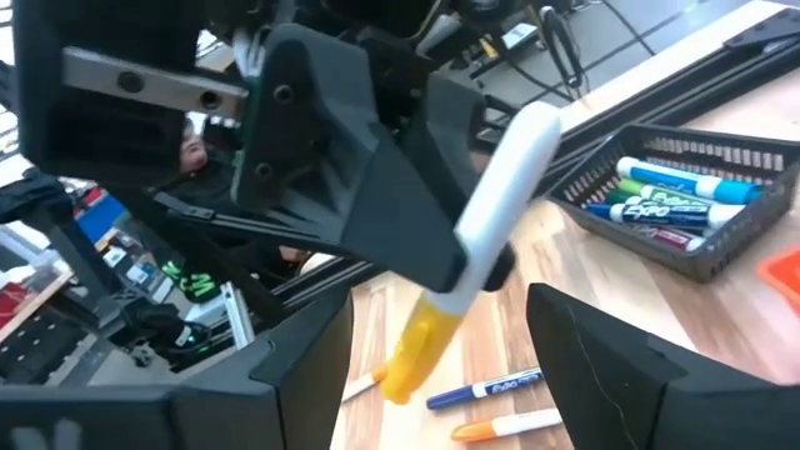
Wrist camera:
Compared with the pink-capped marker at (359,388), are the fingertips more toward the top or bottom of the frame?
top
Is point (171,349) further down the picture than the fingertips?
yes
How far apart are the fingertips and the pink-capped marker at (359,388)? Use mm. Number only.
350
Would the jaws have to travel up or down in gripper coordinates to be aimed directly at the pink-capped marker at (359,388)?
down
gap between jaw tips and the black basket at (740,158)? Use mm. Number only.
321
